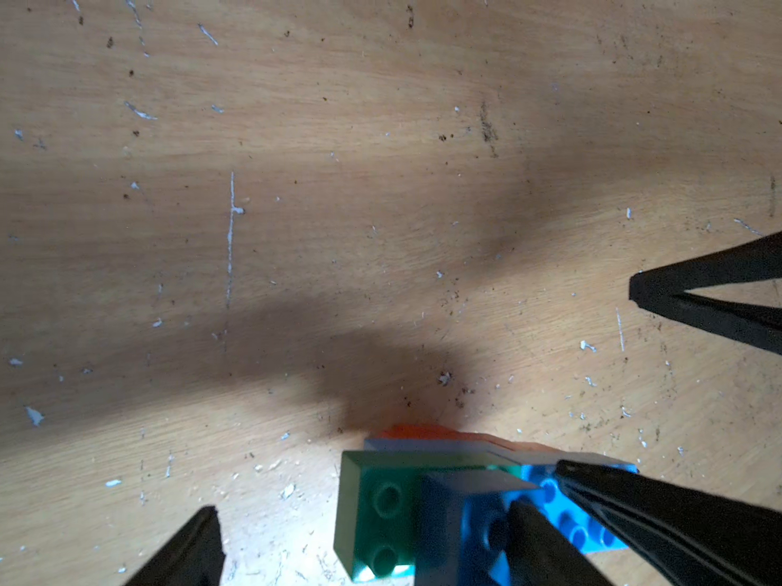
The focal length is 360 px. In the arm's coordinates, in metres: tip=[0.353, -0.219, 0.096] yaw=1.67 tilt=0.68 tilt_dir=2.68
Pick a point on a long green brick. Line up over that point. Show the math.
Long green brick: at (380, 521)
Going straight down, the gripper lands at: (355, 521)
Error right in the image ≈ 0.007 m
Error up in the image ≈ -0.001 m
Image right, in the arm's axes = (cos(yaw), sin(yaw)) = (cos(1.67), sin(1.67)) = (-0.099, 0.995)
Image up, in the arm's axes = (-sin(yaw), cos(yaw)) = (-0.995, -0.099)
Move = error right × image right + error up × image up = 0.007 × (-0.099, 0.995) + (-0.001) × (-0.995, -0.099) = (0.000, 0.007) m
New position = tip + move = (0.353, -0.219) + (0.000, 0.007) = (0.353, -0.212) m
Distance to move = √(0.000² + 0.007²) = 0.007 m
Lined up before the move (within 0.02 m)? 0.007 < 0.02, so yes
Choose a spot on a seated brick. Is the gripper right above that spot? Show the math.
Seated brick: at (458, 549)
Going straight down, the gripper lands at: (355, 521)
Error right in the image ≈ 0.019 m
Error up in the image ≈ -0.002 m
Image right, in the arm's axes = (cos(yaw), sin(yaw)) = (cos(1.67), sin(1.67)) = (-0.099, 0.995)
Image up, in the arm's axes = (-sin(yaw), cos(yaw)) = (-0.995, -0.099)
Move = error right × image right + error up × image up = 0.019 × (-0.099, 0.995) + (-0.002) × (-0.995, -0.099) = (0.000, 0.019) m
New position = tip + move = (0.353, -0.219) + (0.000, 0.019) = (0.353, -0.200) m
Distance to move = √(0.000² + 0.019²) = 0.019 m
Lined up (within 0.02 m)? 0.019 < 0.02, so yes
